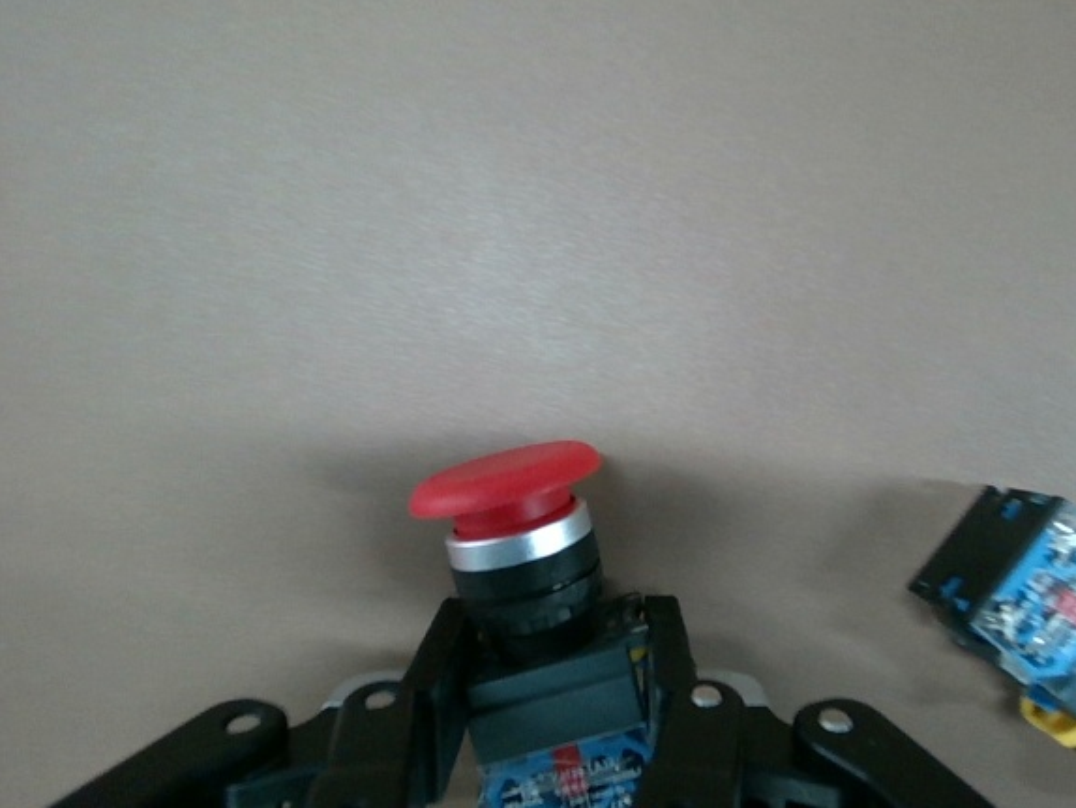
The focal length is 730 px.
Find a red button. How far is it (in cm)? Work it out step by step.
Position in the image: (505, 493)
Opposite edges: (414, 516), (592, 472)
Apparent size = sqrt((592 - 414)^2 + (516 - 472)^2) = 183 px
Real size ≈ 3.5 cm
Distance = focal length * real size / apparent size = 730 * 3.5 / 183 = 14.0 cm
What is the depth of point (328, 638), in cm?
15.8
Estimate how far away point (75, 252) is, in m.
0.157
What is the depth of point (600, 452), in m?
0.163
